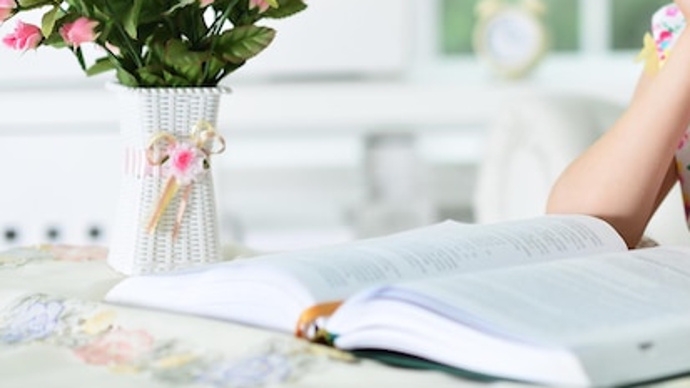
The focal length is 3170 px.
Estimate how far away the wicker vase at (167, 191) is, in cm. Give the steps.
Endpoints: (169, 88), (164, 271)
True size ~ 13.3 cm
Apparent size = sqrt((169 - 164)**2 + (271 - 88)**2) = 183 px
Distance from the camera = focal length * true size / apparent size = 3170 * 13.3 / 183 = 230.4 cm
